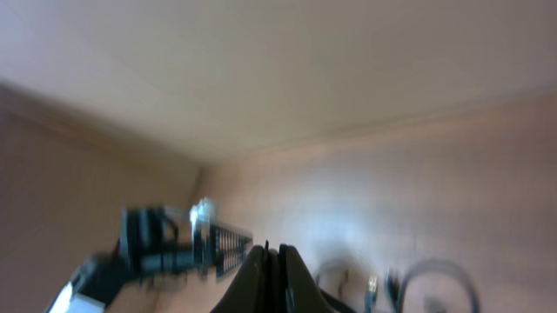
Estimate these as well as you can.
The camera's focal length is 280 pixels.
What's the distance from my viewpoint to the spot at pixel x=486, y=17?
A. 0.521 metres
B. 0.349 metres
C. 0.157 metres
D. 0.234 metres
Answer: B.
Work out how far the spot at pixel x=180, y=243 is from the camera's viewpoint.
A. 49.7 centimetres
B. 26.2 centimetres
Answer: A.
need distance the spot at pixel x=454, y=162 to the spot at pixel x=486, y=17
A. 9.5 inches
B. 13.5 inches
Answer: A.
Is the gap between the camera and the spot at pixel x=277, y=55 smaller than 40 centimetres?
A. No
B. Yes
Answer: A.
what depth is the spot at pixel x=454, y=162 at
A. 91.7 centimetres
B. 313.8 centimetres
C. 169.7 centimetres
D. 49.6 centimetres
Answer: D.
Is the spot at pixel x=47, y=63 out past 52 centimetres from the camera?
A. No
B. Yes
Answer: B.
